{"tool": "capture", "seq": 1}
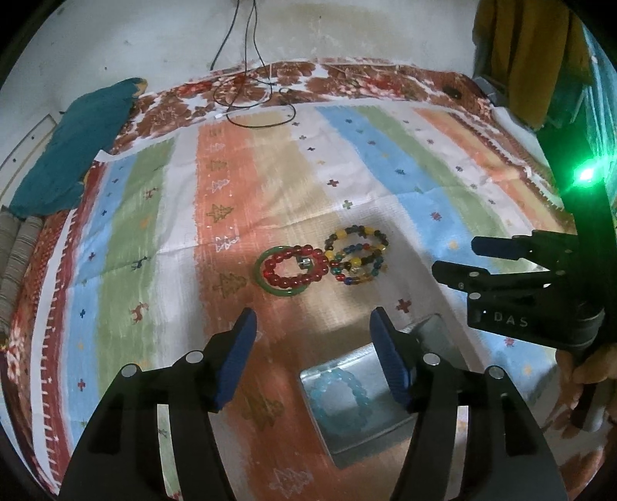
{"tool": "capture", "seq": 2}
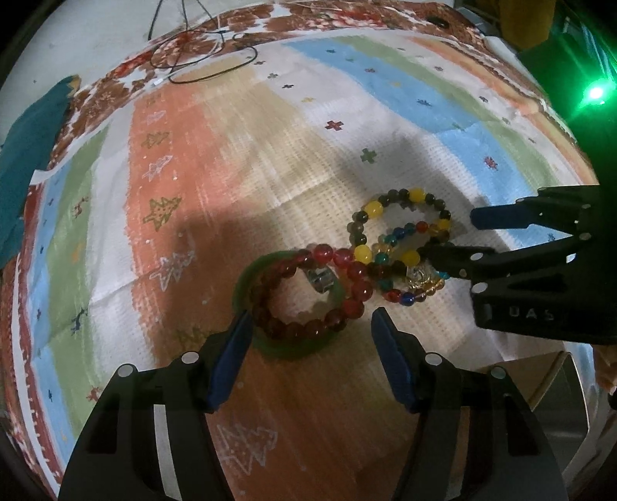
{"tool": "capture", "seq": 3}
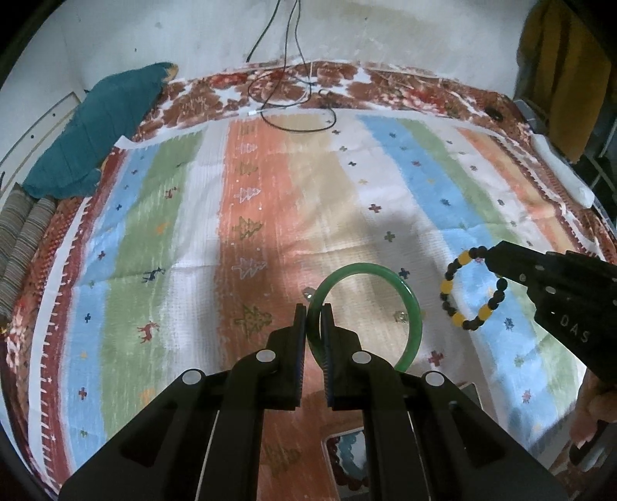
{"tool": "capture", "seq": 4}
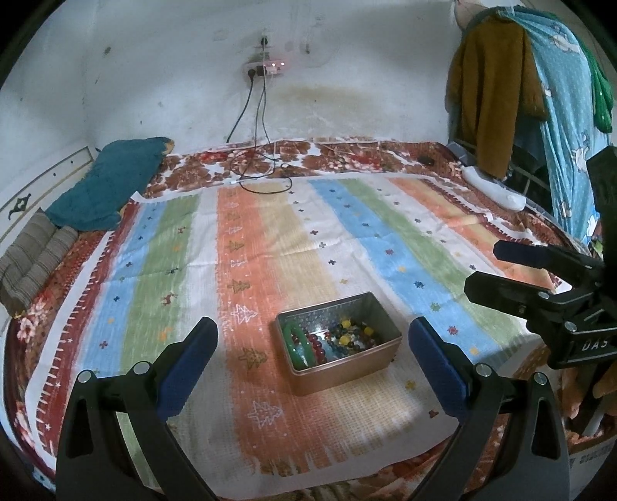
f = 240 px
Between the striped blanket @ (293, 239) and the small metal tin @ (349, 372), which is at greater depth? The striped blanket
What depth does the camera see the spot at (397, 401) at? 24.6 cm
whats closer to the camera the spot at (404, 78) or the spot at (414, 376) The spot at (414, 376)
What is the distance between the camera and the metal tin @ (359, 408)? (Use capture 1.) 19.9 cm
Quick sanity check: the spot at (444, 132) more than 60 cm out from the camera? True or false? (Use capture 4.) True
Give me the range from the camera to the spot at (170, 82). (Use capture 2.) 30.2 cm
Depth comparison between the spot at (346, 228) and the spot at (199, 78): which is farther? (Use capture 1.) The spot at (199, 78)
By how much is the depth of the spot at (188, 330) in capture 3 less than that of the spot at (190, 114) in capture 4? 62.8 cm
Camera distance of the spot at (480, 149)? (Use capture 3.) 51.7 cm
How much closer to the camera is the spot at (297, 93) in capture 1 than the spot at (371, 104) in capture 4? 42.1 cm
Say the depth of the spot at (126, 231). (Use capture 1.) 31.5 cm
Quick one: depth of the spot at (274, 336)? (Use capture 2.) 14.0 cm
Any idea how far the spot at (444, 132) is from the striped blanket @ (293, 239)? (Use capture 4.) 137.0 cm
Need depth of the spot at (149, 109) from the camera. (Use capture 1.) 56.1 cm
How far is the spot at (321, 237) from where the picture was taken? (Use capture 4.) 55.2 cm
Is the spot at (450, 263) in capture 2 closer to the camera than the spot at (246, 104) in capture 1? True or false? True
